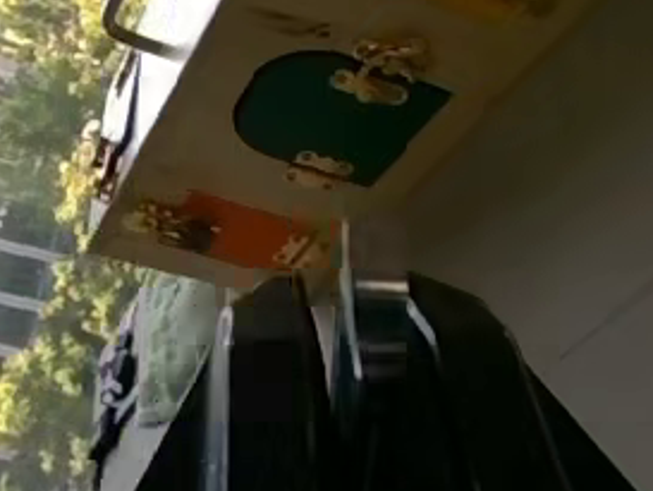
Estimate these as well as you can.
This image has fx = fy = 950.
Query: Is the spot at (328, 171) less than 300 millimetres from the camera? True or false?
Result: False
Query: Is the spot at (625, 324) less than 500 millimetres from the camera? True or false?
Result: True
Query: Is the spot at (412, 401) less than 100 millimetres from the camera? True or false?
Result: True
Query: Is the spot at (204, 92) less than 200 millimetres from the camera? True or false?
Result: False
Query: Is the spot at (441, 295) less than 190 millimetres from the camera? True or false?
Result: True
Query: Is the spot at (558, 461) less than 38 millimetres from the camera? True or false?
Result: False
